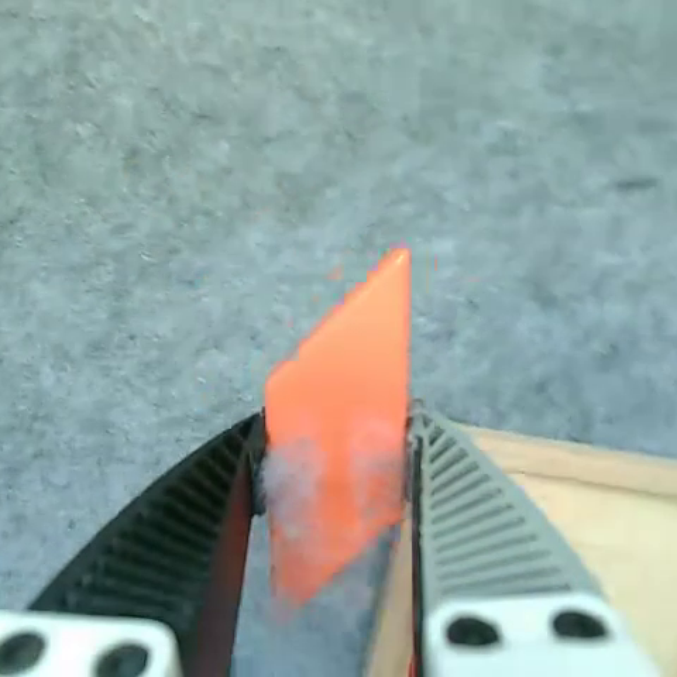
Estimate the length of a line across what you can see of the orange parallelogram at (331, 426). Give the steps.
Real size ~ 2.7 cm
Edge pixels: (267, 426), (404, 426)
Size in the image = 404 - 267 = 137 px
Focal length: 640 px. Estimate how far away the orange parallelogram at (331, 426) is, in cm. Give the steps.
Distance from the camera = focal length * real size / size in the image = 640 * 2.7 / 137 = 12.6 cm
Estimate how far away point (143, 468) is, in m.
0.21
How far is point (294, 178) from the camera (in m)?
0.18
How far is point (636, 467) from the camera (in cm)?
19.8
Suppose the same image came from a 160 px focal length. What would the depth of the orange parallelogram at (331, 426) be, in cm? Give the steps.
Distance from the camera = focal length * real size / size in the image = 160 * 2.7 / 137 = 3.2 cm
